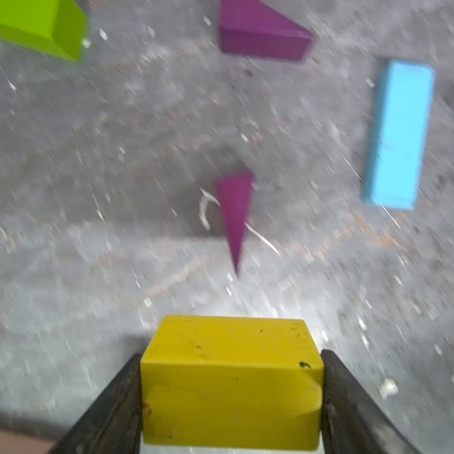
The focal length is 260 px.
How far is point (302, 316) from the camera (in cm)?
19.1
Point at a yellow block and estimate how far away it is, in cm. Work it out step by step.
Position in the image: (232, 374)
Opposite edges: (141, 379), (322, 385)
Apparent size = √((322 − 141)² + (385 − 379)²) = 181 px
Real size ≈ 5.3 cm
Distance from the camera = focal length × real size ÷ apparent size = 260 × 5.3 ÷ 181 = 7.6 cm
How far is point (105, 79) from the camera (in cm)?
18.2
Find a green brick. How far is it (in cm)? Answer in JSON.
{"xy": [43, 25], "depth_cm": 15.3}
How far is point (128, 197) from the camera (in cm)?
18.6
